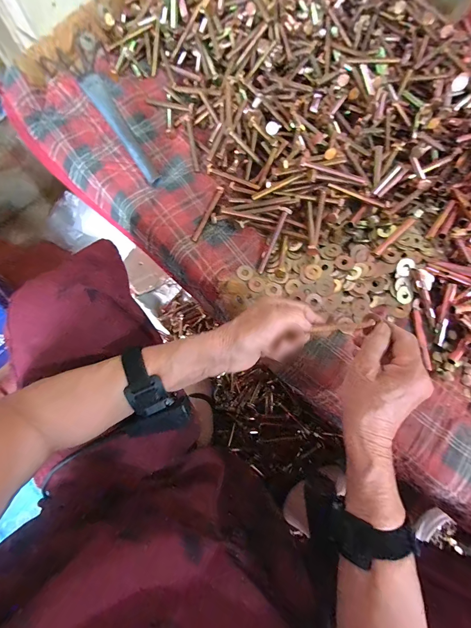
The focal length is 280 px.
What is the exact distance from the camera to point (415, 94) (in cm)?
53.6

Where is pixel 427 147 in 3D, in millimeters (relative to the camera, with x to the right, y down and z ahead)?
(324, -280, 479)

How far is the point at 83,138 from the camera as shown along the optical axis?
0.482 m

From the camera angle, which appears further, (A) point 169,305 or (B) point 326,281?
(A) point 169,305

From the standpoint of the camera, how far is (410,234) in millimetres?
412

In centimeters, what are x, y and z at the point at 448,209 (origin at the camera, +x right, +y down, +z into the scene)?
(31.2, -15.2, 41.7)

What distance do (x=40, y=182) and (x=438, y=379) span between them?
1.165m

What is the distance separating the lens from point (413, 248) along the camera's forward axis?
16.02 inches

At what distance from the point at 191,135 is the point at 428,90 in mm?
450

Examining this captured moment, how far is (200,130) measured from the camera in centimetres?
51.0

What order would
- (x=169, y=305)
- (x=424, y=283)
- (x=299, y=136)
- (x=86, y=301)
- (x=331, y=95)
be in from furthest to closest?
(x=169, y=305) → (x=331, y=95) → (x=299, y=136) → (x=424, y=283) → (x=86, y=301)

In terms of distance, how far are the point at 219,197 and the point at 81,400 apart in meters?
0.357

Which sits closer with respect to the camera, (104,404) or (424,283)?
(104,404)

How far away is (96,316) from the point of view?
312mm

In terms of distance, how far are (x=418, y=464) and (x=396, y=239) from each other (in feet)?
0.971

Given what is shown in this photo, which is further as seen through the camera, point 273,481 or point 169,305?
point 169,305

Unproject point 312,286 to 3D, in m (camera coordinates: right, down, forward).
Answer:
(0.111, -0.040, 0.411)

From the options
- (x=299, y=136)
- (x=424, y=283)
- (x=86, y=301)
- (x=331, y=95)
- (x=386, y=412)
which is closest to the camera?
(x=386, y=412)

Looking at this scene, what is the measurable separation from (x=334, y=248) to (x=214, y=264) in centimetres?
17.9

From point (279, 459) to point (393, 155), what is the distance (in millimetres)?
641

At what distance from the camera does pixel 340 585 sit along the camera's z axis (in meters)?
0.261

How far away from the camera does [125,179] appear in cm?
46.3

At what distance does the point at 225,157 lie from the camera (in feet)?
1.545
